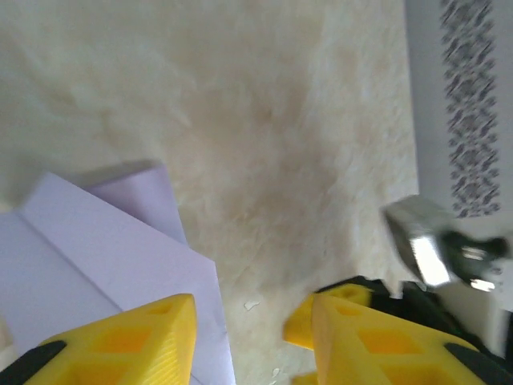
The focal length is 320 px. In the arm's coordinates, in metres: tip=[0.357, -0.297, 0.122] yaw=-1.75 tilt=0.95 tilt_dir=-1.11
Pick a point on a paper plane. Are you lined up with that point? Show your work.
Paper plane: pixel (96, 249)
Where the gripper would land, going straight down: (102, 266)
Error right in the picture ≈ -0.003 m
Error up in the picture ≈ 0.010 m
Picture right, in the arm's axes = (cos(yaw), sin(yaw)) = (cos(-1.75), sin(-1.75)) = (-0.178, -0.984)
Picture up, in the arm's axes = (-sin(yaw), cos(yaw)) = (0.984, -0.178)
Move = error right × picture right + error up × picture up = -0.003 × (-0.178, -0.984) + 0.010 × (0.984, -0.178) = (0.010, 0.001) m
Target = tip + move = (0.357, -0.297) + (0.010, 0.001) = (0.367, -0.296) m
Length of the move = √(0.010² + 0.001²) = 0.010 m
Lined up (within 0.02 m)? 0.010 < 0.02, so yes
